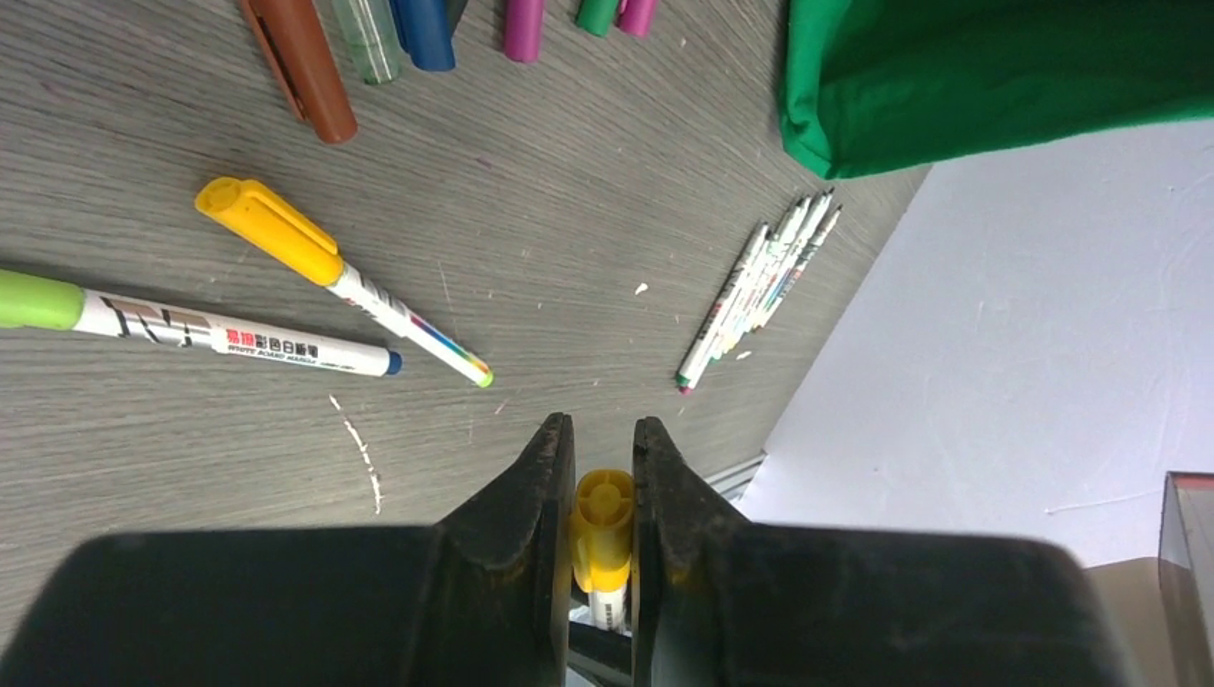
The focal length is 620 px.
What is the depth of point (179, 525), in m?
0.201
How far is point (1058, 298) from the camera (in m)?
0.674
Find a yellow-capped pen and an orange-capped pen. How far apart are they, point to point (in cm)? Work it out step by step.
Yellow-capped pen: pixel (234, 201), depth: about 15.1 cm
Orange-capped pen: pixel (288, 39), depth: about 14.1 cm
Offset across the image: about 4.0 cm
Depth offset = 15.1 - 14.1 = 1.0 cm
Straight-line distance = sqrt(offset across the image^2 + depth offset^2) = sqrt(4.0^2 + 1.0^2) = 4.1 cm
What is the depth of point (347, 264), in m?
0.188
